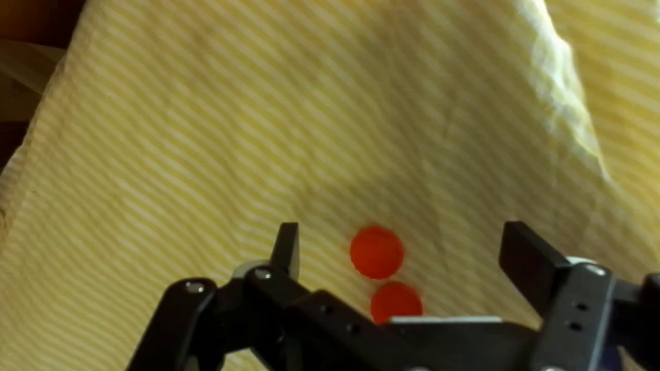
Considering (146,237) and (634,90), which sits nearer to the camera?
(634,90)

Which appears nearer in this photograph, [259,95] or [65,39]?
[259,95]

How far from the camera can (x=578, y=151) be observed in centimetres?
16.8

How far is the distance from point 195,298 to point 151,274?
6.63 inches

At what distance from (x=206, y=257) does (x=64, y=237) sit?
0.335 feet

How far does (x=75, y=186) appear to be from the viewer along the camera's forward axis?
0.809 ft

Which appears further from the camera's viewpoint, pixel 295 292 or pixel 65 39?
pixel 65 39

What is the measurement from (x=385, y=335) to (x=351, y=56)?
150 mm

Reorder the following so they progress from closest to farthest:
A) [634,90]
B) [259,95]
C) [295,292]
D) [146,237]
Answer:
[295,292]
[634,90]
[259,95]
[146,237]

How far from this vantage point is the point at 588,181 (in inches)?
6.80

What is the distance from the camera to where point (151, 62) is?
0.220 meters

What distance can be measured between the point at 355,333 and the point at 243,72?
167 mm

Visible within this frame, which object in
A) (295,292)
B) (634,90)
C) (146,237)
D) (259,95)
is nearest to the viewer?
(295,292)

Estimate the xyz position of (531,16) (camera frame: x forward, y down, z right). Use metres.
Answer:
(0.154, -0.070, 0.081)

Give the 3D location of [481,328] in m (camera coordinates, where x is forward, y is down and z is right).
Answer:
(0.094, 0.035, 0.037)

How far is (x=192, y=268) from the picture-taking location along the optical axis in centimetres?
24.2

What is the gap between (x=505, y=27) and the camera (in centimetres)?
15.8

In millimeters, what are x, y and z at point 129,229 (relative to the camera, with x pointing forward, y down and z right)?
(244, 27, -131)

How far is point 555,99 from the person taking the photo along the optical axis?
0.531 ft

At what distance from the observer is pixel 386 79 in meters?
0.193

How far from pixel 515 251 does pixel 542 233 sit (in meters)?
0.058

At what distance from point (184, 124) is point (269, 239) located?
0.085 m

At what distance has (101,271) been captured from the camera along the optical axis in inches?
9.93
